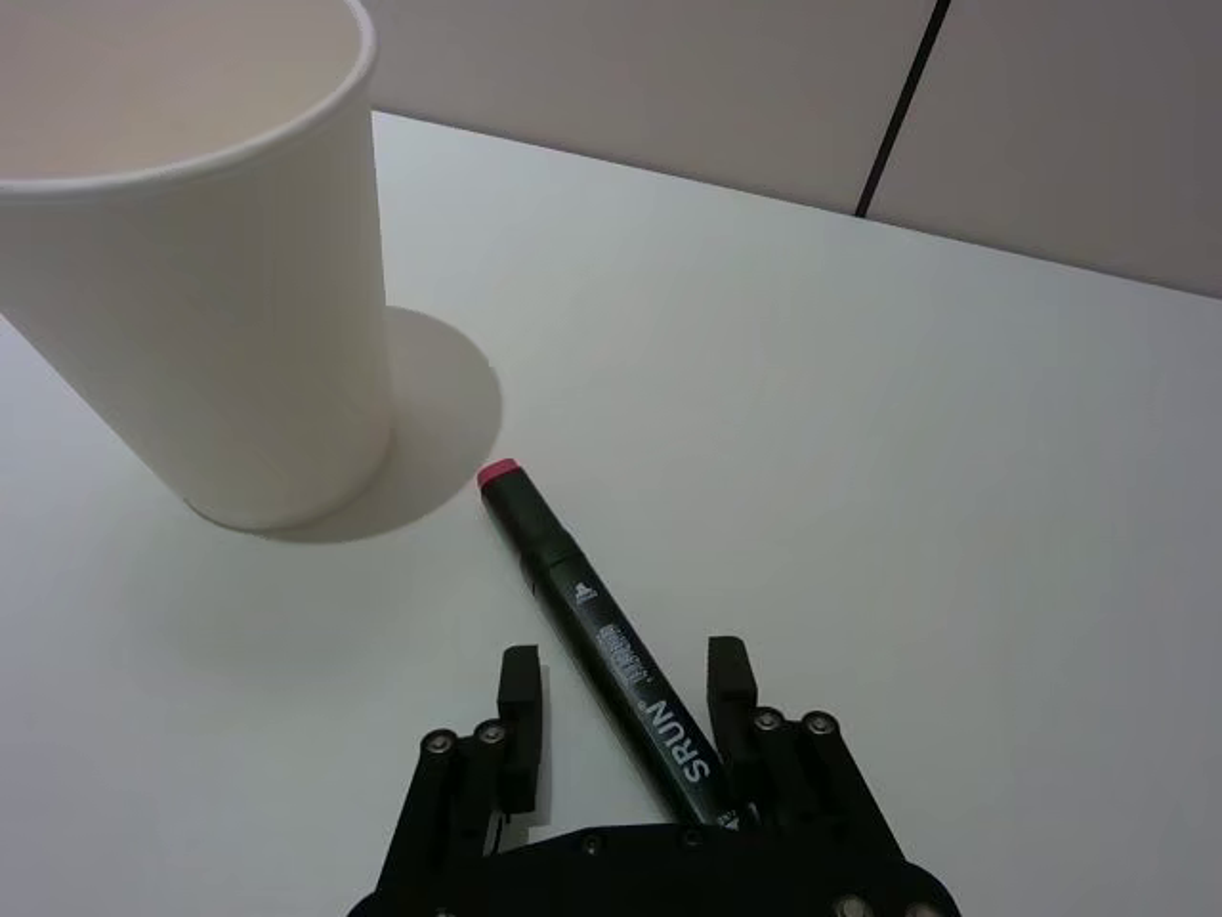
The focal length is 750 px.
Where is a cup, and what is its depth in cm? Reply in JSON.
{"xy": [193, 287], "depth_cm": 12.7}
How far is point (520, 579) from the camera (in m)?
0.203
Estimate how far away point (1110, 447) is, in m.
0.241
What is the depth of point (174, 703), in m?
0.178
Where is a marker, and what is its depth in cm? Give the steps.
Pixel: (592, 621)
Endpoints: (582, 664), (635, 631)
Size in pixels = sqrt((635 - 582)^2 + (664 - 631)^2) = 62 px
Actual size: about 1.5 cm
Depth = focal length * actual size / size in pixels = 750 * 1.5 / 62 = 18.1 cm
